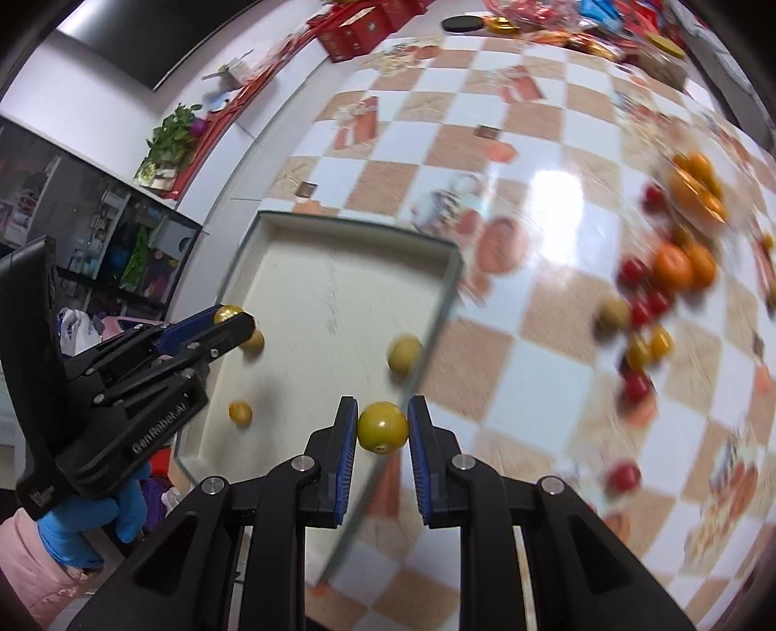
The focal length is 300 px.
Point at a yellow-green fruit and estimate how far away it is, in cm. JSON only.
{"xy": [383, 428], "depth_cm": 10.5}
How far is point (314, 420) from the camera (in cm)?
23.3
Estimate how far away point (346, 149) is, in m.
0.29
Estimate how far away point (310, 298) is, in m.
0.26
